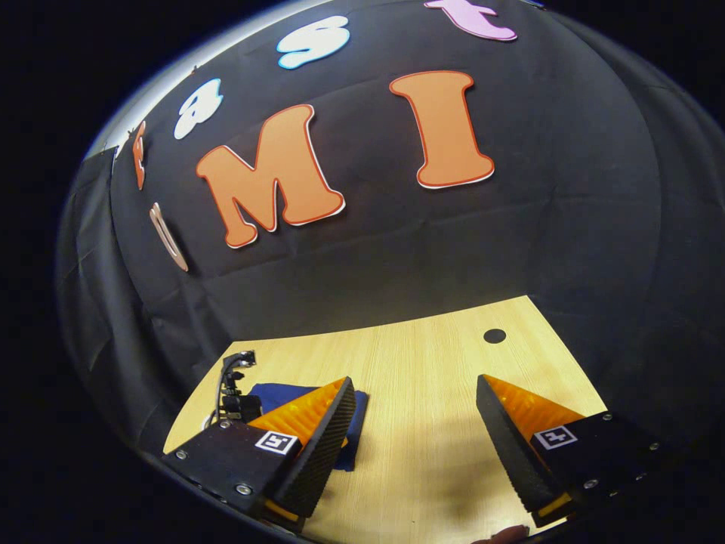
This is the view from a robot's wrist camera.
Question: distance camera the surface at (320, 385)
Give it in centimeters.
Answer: 53.0

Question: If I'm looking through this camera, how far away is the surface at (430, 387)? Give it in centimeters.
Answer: 42.1

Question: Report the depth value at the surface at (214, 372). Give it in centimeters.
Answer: 74.7

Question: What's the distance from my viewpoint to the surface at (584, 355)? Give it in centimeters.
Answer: 47.4

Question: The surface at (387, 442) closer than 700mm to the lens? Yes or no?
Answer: Yes.

